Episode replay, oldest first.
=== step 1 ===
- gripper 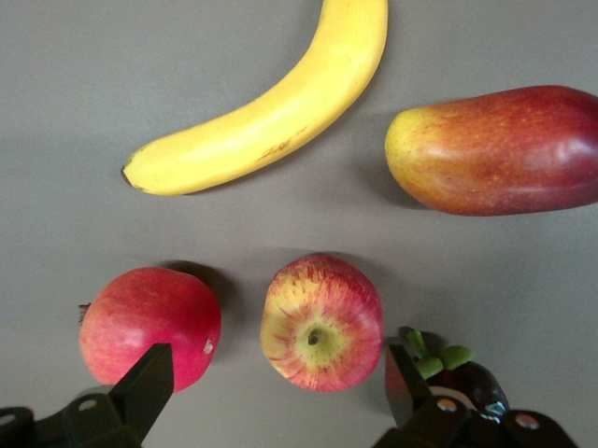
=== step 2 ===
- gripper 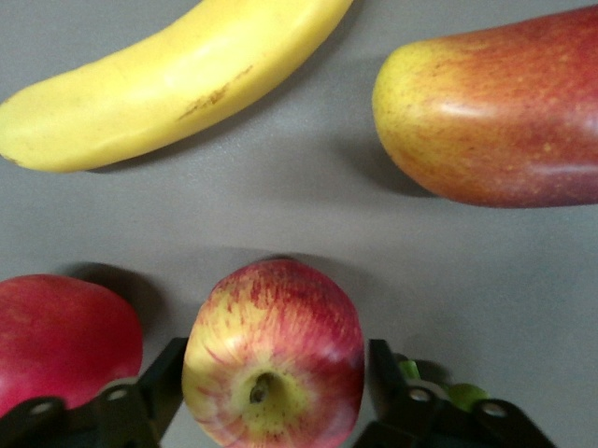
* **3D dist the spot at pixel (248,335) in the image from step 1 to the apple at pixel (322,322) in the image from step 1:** 3.6in
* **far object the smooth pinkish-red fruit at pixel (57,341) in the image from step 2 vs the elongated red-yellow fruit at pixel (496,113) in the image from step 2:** The smooth pinkish-red fruit
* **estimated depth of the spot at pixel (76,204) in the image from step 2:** 7.0in
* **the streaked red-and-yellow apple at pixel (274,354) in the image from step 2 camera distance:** 4.7in
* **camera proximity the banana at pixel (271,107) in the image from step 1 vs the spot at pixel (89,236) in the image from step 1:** The banana at pixel (271,107) in the image from step 1
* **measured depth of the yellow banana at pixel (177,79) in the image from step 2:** 5.0in
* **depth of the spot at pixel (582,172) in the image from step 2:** 4.3in
